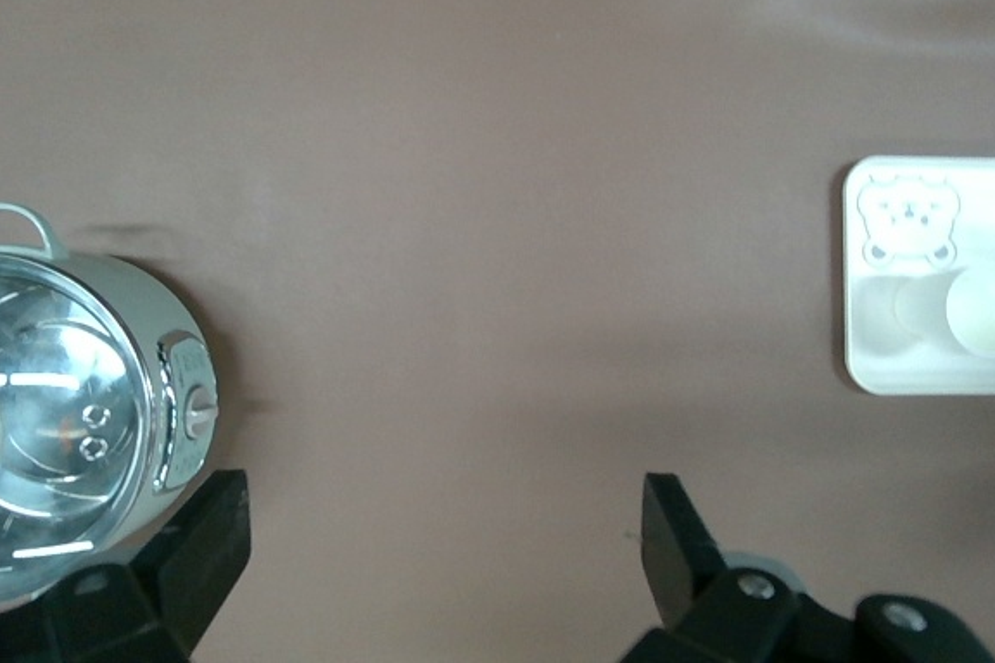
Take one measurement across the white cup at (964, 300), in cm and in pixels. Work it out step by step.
Real size ≈ 6.5 cm
Endpoints: (964, 270), (964, 349)
Size in pixels = 349 - 270 = 79 px
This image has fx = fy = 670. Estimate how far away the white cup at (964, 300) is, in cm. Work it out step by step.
Distance from the camera = focal length × real size / size in pixels = 670 × 6.5 / 79 = 55.1 cm
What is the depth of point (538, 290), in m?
0.615
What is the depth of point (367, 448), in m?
0.600
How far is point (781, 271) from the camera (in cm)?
62.8
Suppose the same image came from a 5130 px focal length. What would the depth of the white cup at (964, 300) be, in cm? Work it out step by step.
Distance from the camera = focal length × real size / size in pixels = 5130 × 6.5 / 79 = 422.1 cm
